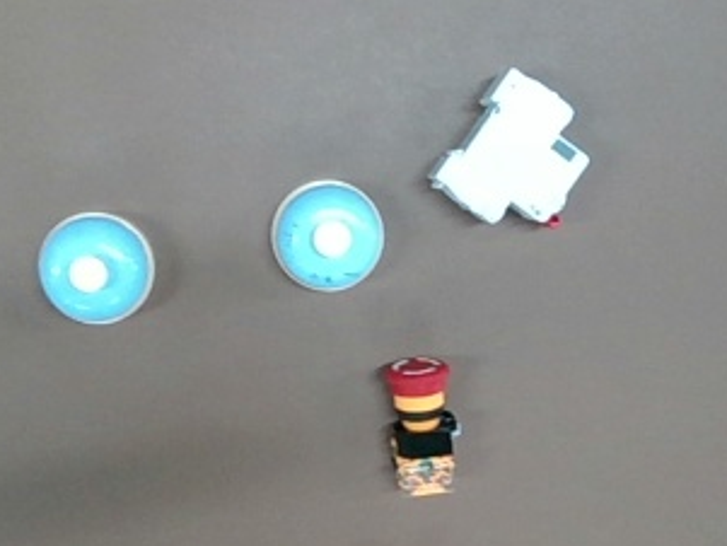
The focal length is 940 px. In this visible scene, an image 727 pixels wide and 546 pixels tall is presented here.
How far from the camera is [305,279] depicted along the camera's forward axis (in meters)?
0.525

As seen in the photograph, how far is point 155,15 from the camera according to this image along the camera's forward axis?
53.0 cm

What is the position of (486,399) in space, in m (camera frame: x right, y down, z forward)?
(0.076, 0.078, 0.571)

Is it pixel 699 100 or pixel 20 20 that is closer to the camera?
pixel 20 20

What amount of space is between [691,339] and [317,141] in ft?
0.853

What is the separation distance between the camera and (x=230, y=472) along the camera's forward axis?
1.847 feet

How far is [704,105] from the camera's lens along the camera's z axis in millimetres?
561

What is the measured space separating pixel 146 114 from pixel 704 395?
37.8 cm

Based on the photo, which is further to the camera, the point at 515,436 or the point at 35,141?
the point at 515,436

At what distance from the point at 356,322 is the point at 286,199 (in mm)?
84

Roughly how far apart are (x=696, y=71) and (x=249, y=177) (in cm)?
27.0

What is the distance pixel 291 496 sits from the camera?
568 mm

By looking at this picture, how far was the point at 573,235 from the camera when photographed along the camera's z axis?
1.850ft

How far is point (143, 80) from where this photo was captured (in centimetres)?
53.3

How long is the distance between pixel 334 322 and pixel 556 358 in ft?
0.454

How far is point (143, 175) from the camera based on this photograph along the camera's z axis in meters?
0.539

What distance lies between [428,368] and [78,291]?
20.1cm

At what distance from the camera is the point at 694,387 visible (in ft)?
1.907

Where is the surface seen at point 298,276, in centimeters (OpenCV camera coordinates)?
(-3.7, 0.3, 53.0)

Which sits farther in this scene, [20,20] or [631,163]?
[631,163]

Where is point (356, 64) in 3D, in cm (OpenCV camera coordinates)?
(-0.4, -11.9, 54.2)
